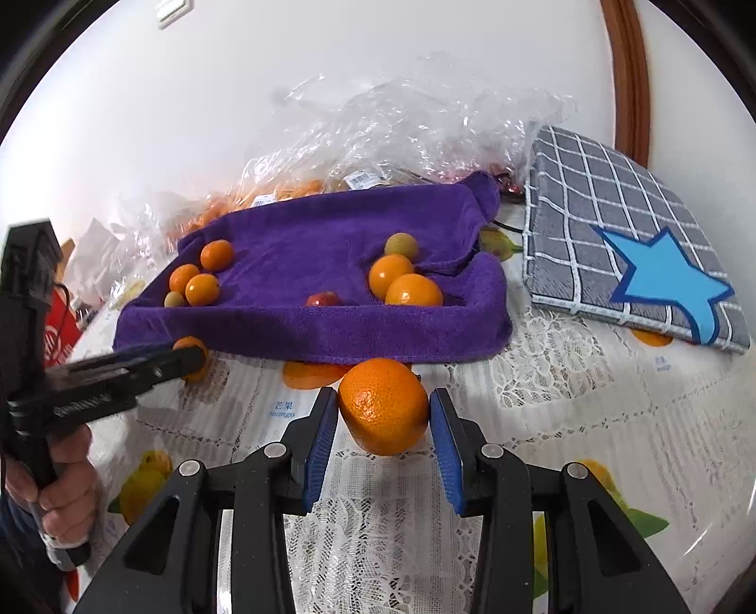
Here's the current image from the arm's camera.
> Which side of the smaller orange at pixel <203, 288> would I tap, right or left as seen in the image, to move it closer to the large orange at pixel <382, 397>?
left
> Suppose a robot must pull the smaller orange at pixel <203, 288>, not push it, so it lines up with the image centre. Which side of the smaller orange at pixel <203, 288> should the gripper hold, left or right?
right
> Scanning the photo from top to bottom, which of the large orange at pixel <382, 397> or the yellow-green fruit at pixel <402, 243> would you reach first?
the yellow-green fruit
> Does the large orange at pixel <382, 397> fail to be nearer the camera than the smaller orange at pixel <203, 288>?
no
